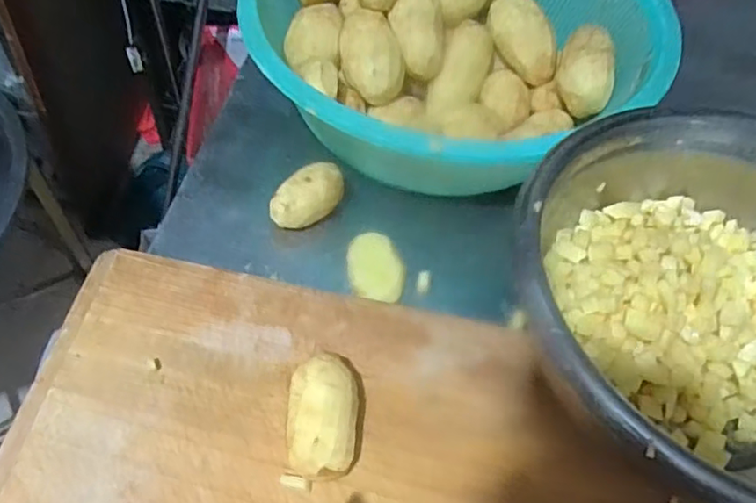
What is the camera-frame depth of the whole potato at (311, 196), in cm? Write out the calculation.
Opposite edges: (274, 224), (340, 169)
Actual size across the line of sight ≈ 7.8 cm
Size in pixels = √((340 - 274)² + (224 - 169)²) = 86 px
Focal length ≈ 600 px
Distance from the camera = focal length × actual size / size in pixels = 600 × 7.8 / 86 = 54.4 cm
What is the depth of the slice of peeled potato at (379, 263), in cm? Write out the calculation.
Opposite edges: (375, 232), (375, 300)
Actual size across the line of sight ≈ 6.2 cm
Size in pixels = 300 - 232 = 68 px
Distance from the camera = focal length × actual size / size in pixels = 600 × 6.2 / 68 = 54.7 cm
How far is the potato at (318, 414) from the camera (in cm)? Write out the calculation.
Opposite edges: (324, 352), (315, 477)
Actual size across the line of sight ≈ 9.0 cm
Size in pixels = √((324 - 315)² + (477 - 352)²) = 125 px
Distance from the camera = focal length × actual size / size in pixels = 600 × 9.0 / 125 = 43.2 cm
